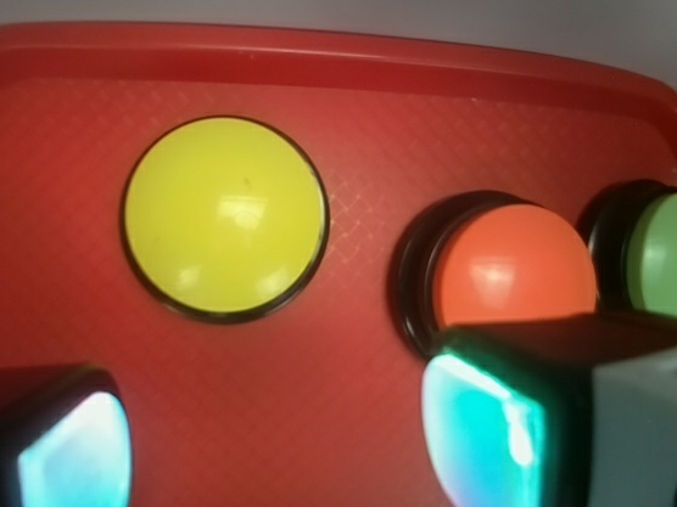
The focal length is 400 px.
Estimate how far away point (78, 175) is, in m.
0.170
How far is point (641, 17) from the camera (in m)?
0.149
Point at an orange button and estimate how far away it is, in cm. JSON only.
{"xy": [516, 268], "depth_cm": 15.5}
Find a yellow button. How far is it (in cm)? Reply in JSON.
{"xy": [225, 215], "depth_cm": 14.2}
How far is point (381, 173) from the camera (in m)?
0.185
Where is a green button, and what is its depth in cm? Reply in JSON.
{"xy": [656, 253], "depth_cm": 16.7}
